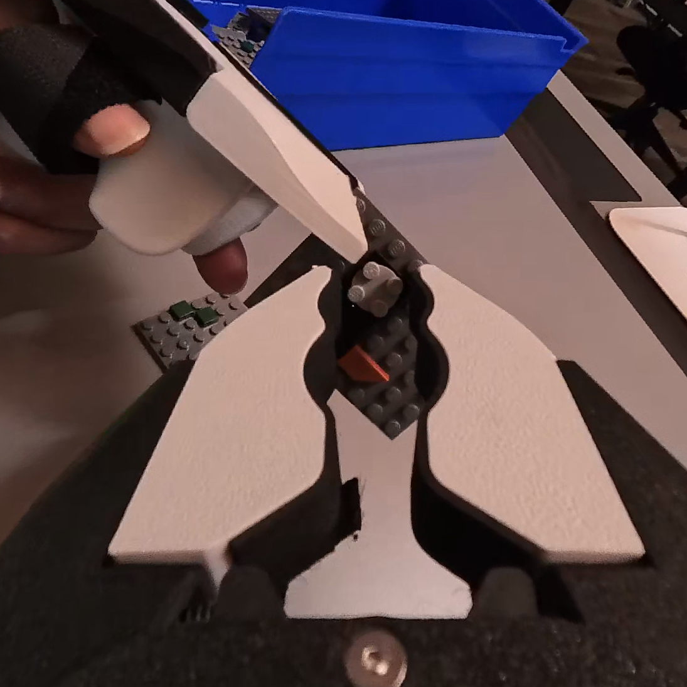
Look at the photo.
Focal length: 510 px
Operator: Give me the depth of the point at [290, 418]. (Unit: centimetres) No need to be exact. Number only.
Robot: 8
Operator: Give me the depth of the point at [612, 236]. (Unit: centimetres) No need to be exact. Number only.
Robot: 42
Operator: Give me the depth of the point at [84, 61]. (Unit: centimetres) No need to be exact. Number only.
Robot: 12
Operator: Give me the depth of the point at [534, 76]. (Unit: centimetres) No need to be exact. Number only.
Robot: 38
Operator: Give me the depth of the point at [2, 90]. (Unit: centimetres) No need to be exact. Number only.
Robot: 12
Operator: Give me the depth of the point at [639, 386]. (Unit: centimetres) No need to be exact. Number only.
Robot: 33
